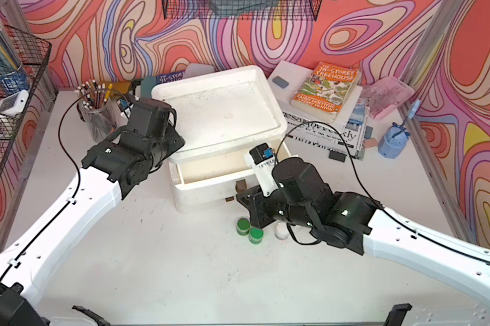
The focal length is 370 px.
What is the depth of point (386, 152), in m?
1.044
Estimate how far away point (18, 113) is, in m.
0.728
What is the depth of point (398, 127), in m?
0.991
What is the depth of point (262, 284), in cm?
84.2
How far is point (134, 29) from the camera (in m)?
1.097
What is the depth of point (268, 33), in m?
1.120
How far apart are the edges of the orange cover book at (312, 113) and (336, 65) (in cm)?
19.8
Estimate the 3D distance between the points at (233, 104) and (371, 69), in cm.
60.5
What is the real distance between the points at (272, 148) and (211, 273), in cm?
37.3
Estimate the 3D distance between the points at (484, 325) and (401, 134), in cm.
54.9
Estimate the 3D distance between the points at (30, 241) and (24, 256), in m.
0.018
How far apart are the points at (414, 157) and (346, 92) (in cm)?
27.6
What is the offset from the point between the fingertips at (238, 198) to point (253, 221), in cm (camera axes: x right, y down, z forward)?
1.9, 2.1, -9.9
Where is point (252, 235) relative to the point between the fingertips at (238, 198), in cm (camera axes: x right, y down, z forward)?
4.0, 10.8, 10.5
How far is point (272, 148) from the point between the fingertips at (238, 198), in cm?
16.1
